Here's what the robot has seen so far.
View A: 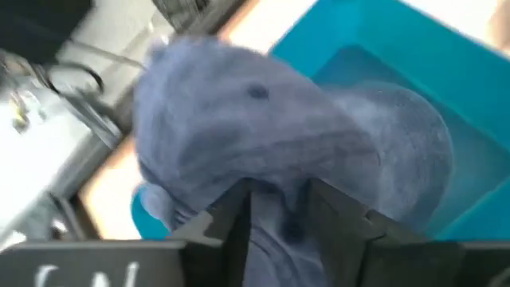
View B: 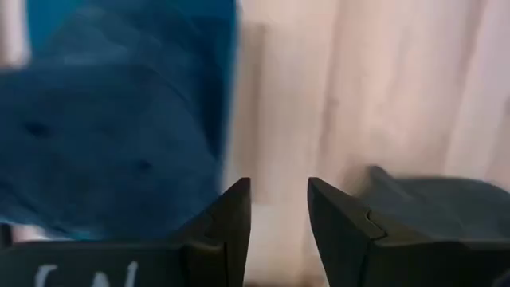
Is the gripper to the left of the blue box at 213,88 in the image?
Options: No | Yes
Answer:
No
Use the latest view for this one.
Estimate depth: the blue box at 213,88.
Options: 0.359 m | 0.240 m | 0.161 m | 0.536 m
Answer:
0.240 m
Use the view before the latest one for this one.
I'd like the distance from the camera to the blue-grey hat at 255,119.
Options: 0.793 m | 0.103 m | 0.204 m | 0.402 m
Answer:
0.103 m
